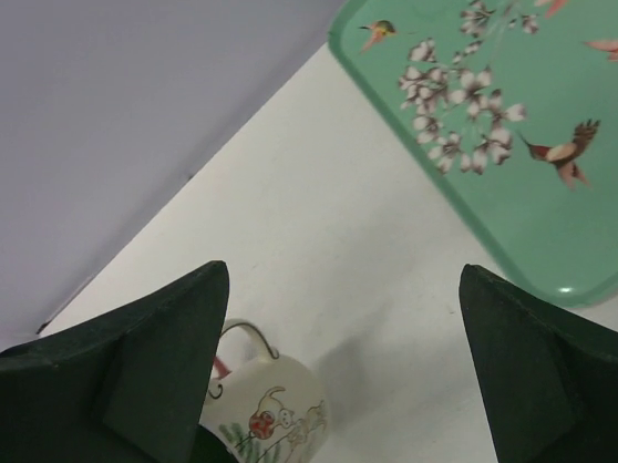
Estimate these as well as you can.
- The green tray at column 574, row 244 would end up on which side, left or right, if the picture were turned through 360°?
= right
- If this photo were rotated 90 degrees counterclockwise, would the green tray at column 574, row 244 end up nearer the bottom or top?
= top
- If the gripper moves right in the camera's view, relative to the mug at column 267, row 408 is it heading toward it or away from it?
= away from it
